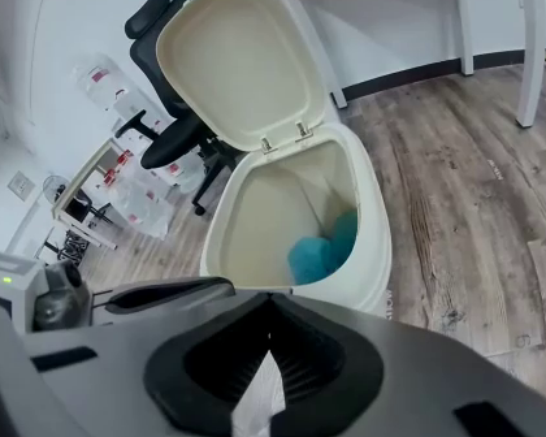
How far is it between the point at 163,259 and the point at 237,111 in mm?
1106

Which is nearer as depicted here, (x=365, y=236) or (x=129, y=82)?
(x=365, y=236)

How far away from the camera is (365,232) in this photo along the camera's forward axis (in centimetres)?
15.2

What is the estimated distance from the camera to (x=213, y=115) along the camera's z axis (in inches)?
10.96

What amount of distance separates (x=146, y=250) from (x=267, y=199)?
1316 mm

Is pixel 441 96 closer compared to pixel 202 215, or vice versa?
pixel 441 96

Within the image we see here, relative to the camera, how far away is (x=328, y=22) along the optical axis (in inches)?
26.24

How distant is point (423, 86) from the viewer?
2.443 feet

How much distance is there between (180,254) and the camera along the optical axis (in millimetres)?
1033

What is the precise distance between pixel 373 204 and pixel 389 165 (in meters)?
0.605

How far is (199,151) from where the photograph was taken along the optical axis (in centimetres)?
136.6

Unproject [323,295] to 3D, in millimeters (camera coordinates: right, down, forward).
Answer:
(38, 59, 143)

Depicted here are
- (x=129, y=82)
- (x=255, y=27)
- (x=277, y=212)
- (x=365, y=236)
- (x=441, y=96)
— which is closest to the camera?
(x=365, y=236)

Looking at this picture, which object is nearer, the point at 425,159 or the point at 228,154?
the point at 425,159

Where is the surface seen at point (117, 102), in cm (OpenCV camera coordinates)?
(-113.7, -82.0, 105.0)

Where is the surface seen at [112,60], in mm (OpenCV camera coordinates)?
(-1237, -1172, 953)

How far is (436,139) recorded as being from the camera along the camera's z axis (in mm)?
574

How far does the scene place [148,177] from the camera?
155.9cm

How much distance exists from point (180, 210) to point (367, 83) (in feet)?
4.778

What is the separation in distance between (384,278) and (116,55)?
1.919 meters

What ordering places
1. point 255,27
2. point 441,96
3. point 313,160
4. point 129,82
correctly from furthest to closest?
1. point 129,82
2. point 441,96
3. point 313,160
4. point 255,27

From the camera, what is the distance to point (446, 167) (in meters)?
0.508

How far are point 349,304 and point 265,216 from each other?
0.259 m
